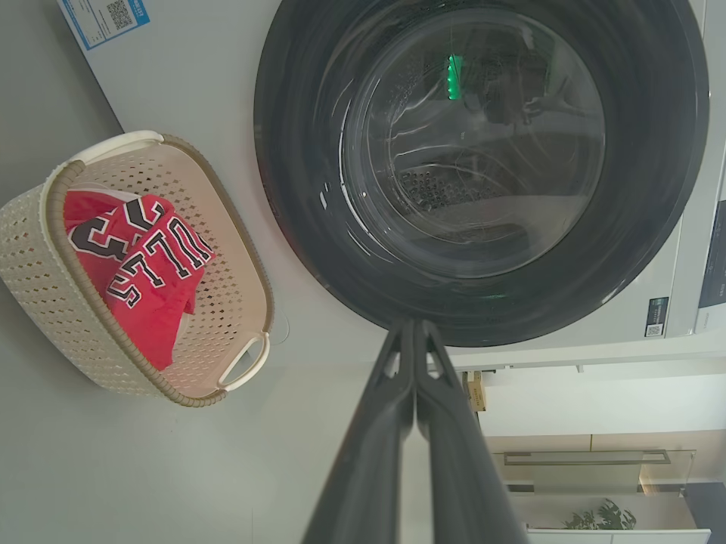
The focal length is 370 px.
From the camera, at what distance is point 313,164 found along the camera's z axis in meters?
0.458

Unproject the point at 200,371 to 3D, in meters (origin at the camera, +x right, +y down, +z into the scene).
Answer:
(-0.202, 0.126, 0.485)

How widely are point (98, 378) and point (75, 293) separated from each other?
0.484 feet

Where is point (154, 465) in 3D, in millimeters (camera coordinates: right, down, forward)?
(-294, 276, 541)

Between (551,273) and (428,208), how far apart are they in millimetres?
185

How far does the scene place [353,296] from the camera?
1.653 ft

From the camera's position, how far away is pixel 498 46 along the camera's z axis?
400 millimetres

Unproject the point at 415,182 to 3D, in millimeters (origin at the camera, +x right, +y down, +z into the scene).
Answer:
(73, -120, 503)

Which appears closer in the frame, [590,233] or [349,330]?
[590,233]

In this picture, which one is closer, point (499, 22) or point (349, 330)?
point (499, 22)

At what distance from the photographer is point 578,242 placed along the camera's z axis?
0.434 m

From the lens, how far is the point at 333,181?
47.0cm

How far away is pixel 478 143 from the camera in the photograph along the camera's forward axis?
1.522 ft

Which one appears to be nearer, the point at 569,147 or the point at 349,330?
the point at 569,147

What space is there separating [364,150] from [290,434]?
29.14 inches

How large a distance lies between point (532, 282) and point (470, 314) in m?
0.092

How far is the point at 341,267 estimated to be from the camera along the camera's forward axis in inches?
19.33

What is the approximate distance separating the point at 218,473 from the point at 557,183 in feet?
2.366

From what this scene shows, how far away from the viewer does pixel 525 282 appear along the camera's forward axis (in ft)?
1.525

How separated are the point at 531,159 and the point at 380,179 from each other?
19.2 cm

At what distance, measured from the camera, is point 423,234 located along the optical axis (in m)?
0.516
